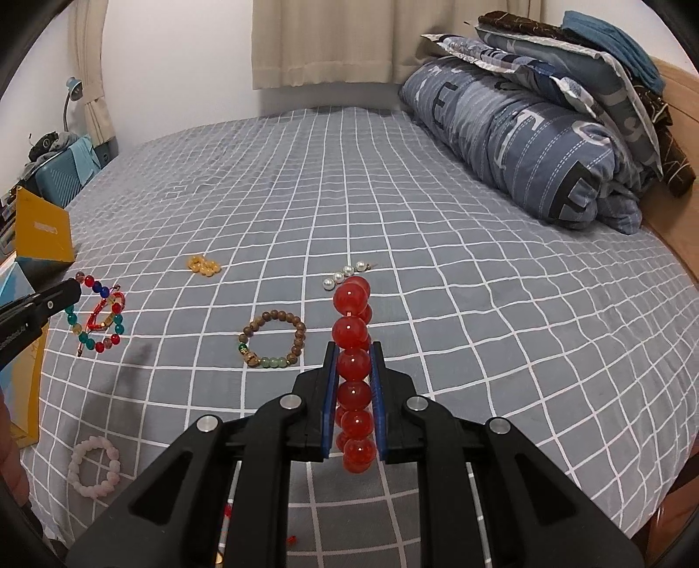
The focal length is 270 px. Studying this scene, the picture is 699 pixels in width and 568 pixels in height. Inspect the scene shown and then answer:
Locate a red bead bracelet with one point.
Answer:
(352,332)

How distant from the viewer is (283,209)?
0.426 metres

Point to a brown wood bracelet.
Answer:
(273, 339)

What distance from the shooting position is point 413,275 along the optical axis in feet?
0.950

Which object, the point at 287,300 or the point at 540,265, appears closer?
the point at 287,300

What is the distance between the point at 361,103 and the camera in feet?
3.111

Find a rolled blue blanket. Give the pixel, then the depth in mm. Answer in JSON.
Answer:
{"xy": [524, 144], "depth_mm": 367}

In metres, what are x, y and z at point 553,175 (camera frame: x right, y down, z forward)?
(0.323, -0.178, 0.328)

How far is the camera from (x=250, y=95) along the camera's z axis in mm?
853

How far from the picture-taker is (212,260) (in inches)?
12.12

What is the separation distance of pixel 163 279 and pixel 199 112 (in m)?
1.038

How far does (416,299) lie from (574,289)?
0.712ft

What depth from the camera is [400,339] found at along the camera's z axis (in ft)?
0.756

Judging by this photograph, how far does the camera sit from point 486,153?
49.0 cm

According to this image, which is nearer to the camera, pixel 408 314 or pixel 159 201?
pixel 408 314

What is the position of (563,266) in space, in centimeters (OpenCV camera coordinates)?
(28.6, -2.5, 29.2)

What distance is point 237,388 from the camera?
0.191 meters

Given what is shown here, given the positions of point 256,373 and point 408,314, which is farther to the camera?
point 408,314

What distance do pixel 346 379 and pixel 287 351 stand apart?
127 mm

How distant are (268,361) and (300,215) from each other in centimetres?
26.4

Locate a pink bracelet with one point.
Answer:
(94, 465)
